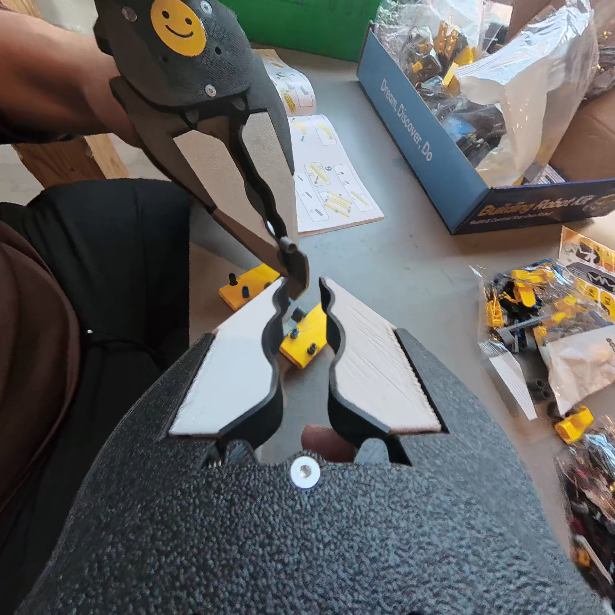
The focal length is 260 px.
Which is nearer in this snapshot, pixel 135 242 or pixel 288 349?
pixel 288 349

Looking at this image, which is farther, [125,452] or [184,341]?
[184,341]

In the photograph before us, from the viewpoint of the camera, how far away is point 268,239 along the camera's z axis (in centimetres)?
16.7

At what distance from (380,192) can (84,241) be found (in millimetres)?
351

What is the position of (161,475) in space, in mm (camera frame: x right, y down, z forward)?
(-31, 35, 54)

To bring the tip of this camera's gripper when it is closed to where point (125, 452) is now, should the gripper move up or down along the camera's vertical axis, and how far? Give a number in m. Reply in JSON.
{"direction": "down", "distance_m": 0.047}

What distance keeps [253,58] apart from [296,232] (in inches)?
4.01

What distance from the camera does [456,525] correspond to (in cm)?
4.5

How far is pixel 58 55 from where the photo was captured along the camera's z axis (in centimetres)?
17.4

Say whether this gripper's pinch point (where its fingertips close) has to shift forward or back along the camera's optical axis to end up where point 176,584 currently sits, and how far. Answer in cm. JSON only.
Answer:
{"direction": "back", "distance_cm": 11.4}

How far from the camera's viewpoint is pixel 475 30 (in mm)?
288

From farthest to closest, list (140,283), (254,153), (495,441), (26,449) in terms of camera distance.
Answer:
1. (140,283)
2. (26,449)
3. (254,153)
4. (495,441)

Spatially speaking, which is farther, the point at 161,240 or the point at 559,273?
the point at 161,240

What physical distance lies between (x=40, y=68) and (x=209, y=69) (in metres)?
0.141

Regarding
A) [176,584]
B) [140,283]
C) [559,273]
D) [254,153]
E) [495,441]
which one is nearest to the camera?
[176,584]

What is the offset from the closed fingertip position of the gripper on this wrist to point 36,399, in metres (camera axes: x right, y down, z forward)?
(-0.218, 0.088, 0.055)

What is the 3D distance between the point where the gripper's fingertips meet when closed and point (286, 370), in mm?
68

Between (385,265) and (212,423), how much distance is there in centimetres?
21.2

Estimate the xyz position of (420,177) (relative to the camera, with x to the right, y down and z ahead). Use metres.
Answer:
(0.132, -0.152, 0.301)

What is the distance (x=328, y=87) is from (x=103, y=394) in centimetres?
48.0

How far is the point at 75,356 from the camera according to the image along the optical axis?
0.246 metres

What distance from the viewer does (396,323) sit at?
0.214m

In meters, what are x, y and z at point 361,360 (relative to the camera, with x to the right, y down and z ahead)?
(0.017, 0.017, 0.084)

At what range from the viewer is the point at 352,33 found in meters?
0.394

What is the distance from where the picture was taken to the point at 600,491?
0.162 m

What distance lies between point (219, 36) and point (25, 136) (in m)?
0.232

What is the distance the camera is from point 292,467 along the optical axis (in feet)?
0.174
